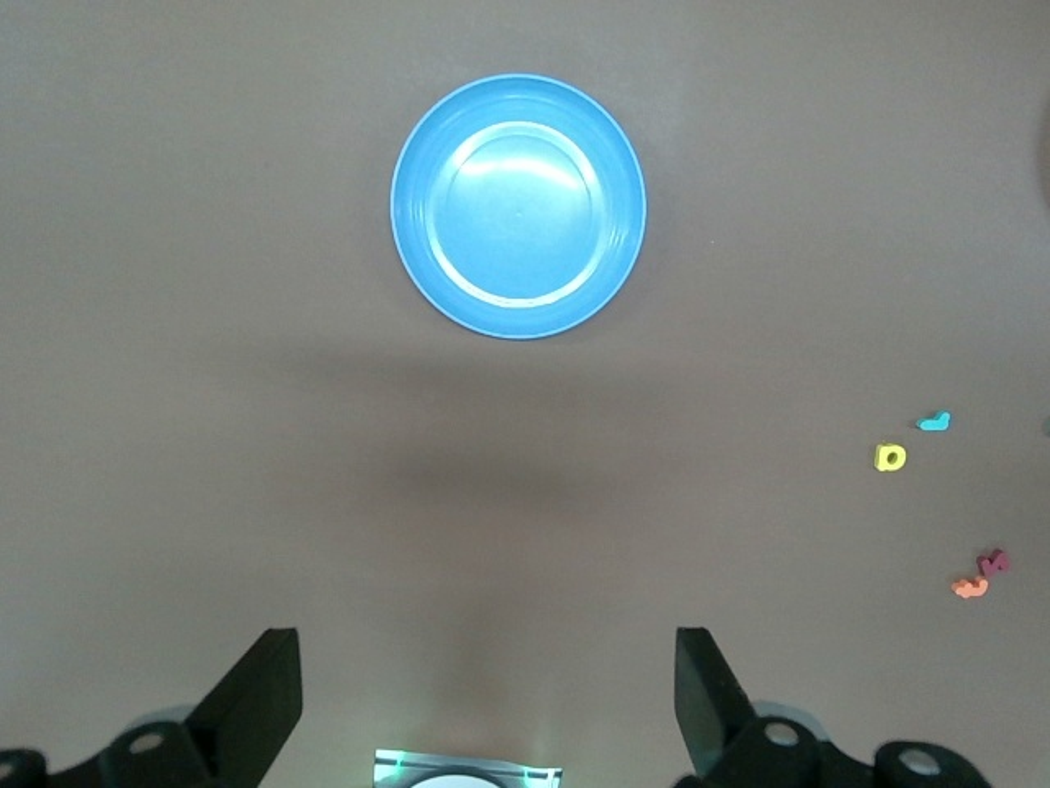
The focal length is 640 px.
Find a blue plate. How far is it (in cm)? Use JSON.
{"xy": [519, 189], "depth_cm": 50.5}
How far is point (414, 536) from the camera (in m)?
0.585
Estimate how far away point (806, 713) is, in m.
0.651
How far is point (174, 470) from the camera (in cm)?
56.1
